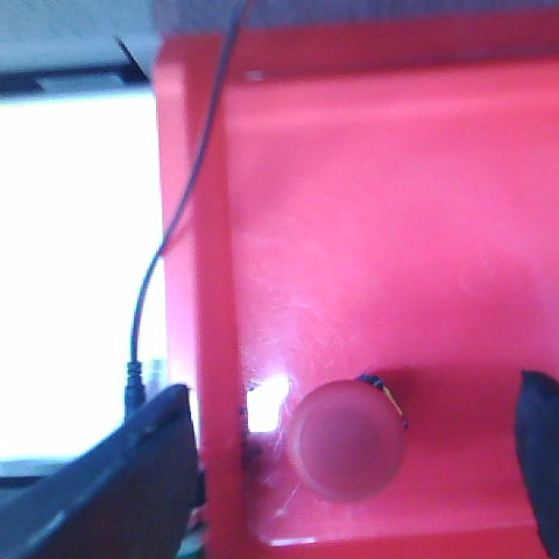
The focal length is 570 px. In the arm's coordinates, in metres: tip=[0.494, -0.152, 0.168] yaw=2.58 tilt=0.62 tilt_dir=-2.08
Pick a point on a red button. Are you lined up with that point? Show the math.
Red button: pixel (346, 438)
Where the gripper would land if lowered straight down: (369, 421)
Offset right in the picture ≈ -0.008 m
Offset up in the picture ≈ -0.005 m
Picture right, in the arm's axes = (cos(yaw), sin(yaw)) = (cos(2.58), sin(2.58)) = (-0.846, 0.533)
Picture up, in the arm's axes = (-sin(yaw), cos(yaw)) = (-0.533, -0.846)
Move = offset right × picture right + offset up × picture up = -0.008 × (-0.846, 0.533) + (-0.005) × (-0.533, -0.846) = (0.009, 0.000) m
Goal = tip + move = (0.494, -0.152) + (0.009, 0.000) = (0.503, -0.152) m
Length of the move = √(0.009² + 0.000²) = 0.009 m
Lined up (within 0.02 m)? 0.009 < 0.02, so yes
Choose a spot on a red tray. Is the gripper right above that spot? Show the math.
Red tray: pixel (473, 232)
Where the gripper would land if lowered straight down: (369, 421)
Offset right in the picture ≈ 0.050 m
Offset up in the picture ≈ 0.086 m
Picture right, in the arm's axes = (cos(yaw), sin(yaw)) = (cos(2.58), sin(2.58)) = (-0.846, 0.533)
Picture up, in the arm's axes = (-sin(yaw), cos(yaw)) = (-0.533, -0.846)
Move = offset right × picture right + offset up × picture up = 0.050 × (-0.846, 0.533) + 0.086 × (-0.533, -0.846) = (-0.088, -0.046) m
Goal = tip + move = (0.494, -0.152) + (-0.088, -0.046) = (0.406, -0.198) m
Length of the move = √((-0.088)² + (-0.046)²) = 0.099 m
Lined up (within 0.02 m)? 0.099 ≥ 0.02, so no
